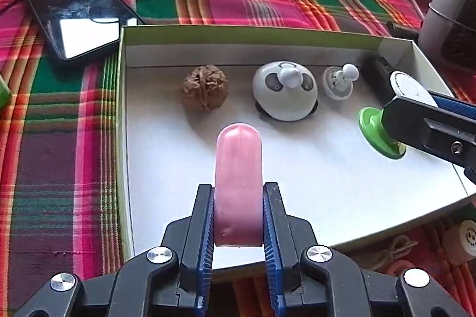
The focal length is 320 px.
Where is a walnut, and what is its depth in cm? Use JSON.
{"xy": [206, 83], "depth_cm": 18.1}
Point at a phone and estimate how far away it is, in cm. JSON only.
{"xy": [80, 16], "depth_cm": 22.5}
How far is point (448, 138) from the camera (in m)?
0.101
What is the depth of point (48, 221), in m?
0.134
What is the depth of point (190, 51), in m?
0.209
